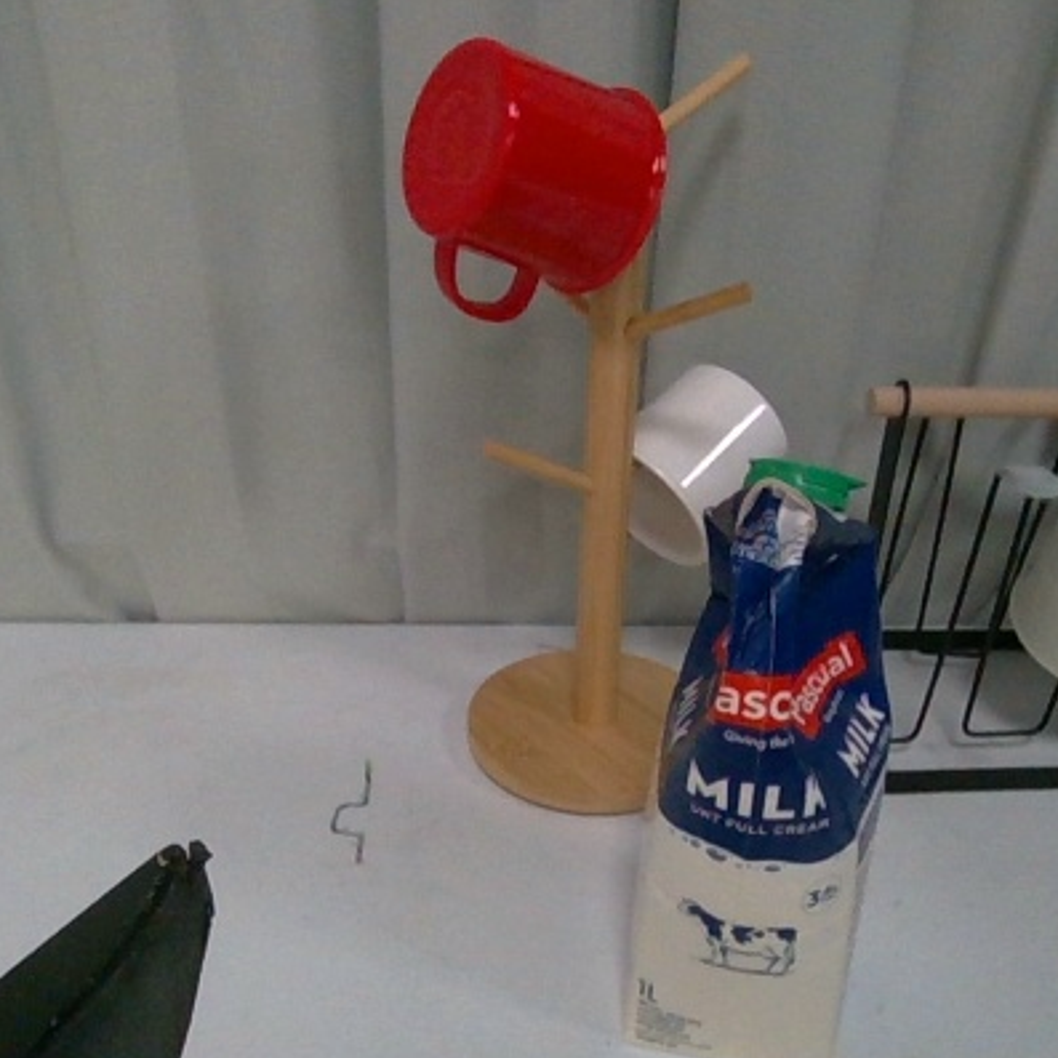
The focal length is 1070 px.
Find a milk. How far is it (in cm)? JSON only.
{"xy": [763, 774], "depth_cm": 29.9}
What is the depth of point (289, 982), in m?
0.408
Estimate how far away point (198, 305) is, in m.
0.494
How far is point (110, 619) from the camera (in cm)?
62.2
